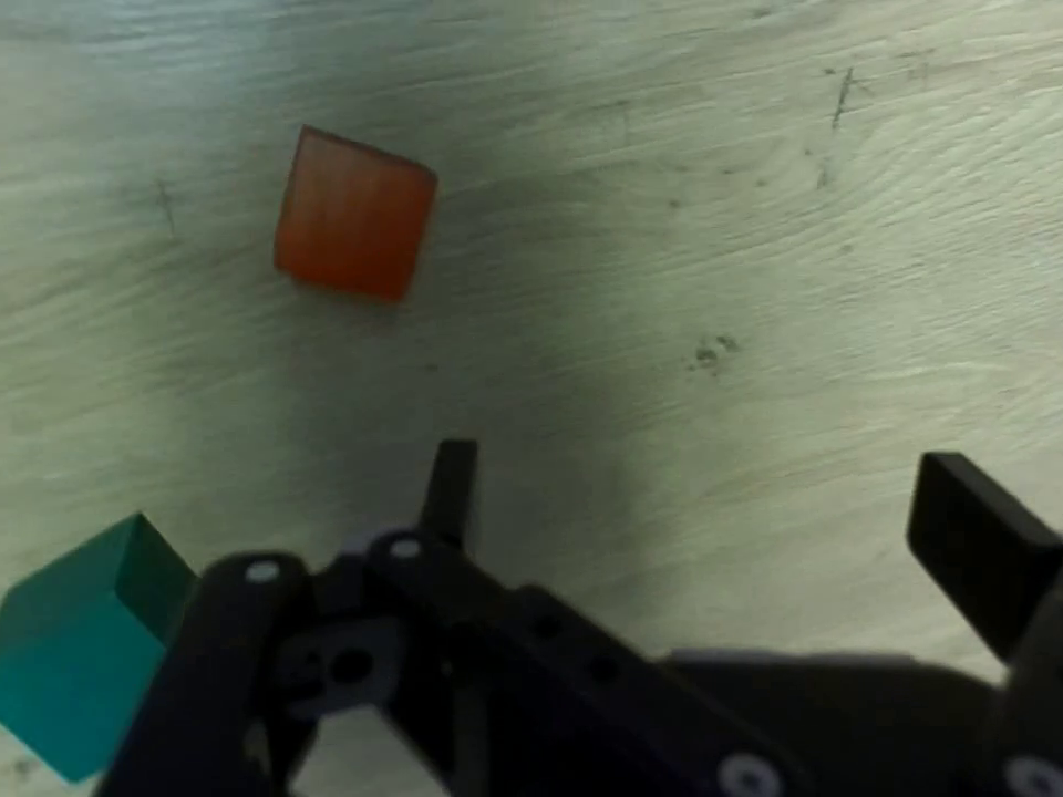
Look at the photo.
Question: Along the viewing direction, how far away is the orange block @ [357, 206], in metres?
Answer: Approx. 0.222 metres.

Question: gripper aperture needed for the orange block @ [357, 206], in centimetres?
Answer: Approx. 3.8 centimetres.

